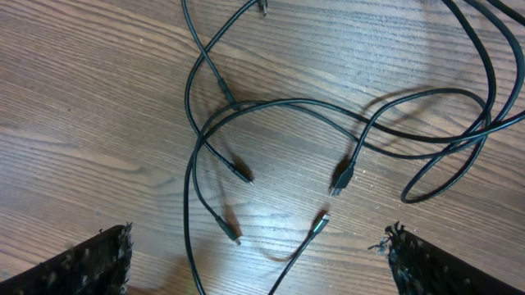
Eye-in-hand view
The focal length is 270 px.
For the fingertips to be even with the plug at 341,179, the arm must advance 17.5 centimetres.
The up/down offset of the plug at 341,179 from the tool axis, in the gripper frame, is 8.7 centimetres down.
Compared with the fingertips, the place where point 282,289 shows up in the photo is lower.
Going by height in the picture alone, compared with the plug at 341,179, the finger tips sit lower.
